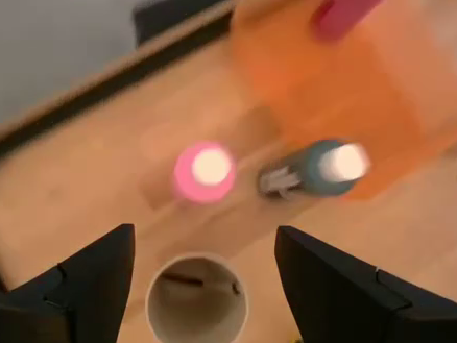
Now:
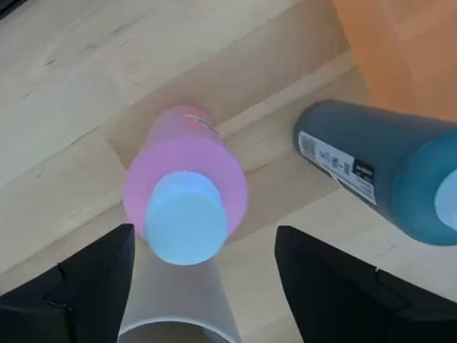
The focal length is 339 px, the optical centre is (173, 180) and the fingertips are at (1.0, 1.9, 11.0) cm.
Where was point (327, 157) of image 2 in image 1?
[275, 180]
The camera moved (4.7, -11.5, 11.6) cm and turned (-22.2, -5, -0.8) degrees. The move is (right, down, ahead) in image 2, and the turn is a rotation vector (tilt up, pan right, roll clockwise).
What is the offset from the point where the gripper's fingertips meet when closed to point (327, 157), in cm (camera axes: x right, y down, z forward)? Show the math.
In image 1: (275, 180)
Lens distortion: small
Corrected for the turn = (275, 180) rotated by (22.2, 5, 0.8) degrees = (319, 41)
Disparity in y = 41 - 157 = -116 px
Pixels from centre = 41 - 180 = -139 px
Depth = (focal length · move down - pixels from centre · move ahead) / disparity = (339 · (-11.5) - (-139) · 11.6) / (-116) = (-3898.5 - (-1612.4)) / (-116) = -2286.1 / (-116) = 19.7 cm
Right of the camera = (x - centre x) · depth / focal length = (327 - 173) · 19.7 / 339 = 8.9 cm
Down from the camera = (y - centre y) · depth / focal length = (157 - 180) · 19.7 / 339 = -1.3 cm
From the fingertips = (right, down, depth) - fingertips = (8.9, -1.3, 19.7) - (1.0, 1.9, 11.0) = (7.9, -3.2, 8.7) cm
Between the fingers? no
